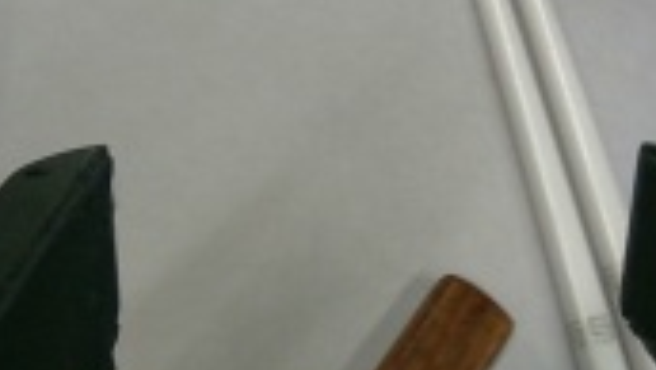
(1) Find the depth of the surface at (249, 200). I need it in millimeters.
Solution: 163
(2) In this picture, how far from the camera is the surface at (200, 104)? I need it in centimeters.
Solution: 16.7
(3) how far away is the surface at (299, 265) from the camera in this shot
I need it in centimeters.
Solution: 16.1
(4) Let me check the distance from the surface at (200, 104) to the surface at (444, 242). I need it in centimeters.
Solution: 5.6
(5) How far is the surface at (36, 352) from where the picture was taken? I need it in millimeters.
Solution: 73
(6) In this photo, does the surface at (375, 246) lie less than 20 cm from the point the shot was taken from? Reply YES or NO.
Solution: YES.
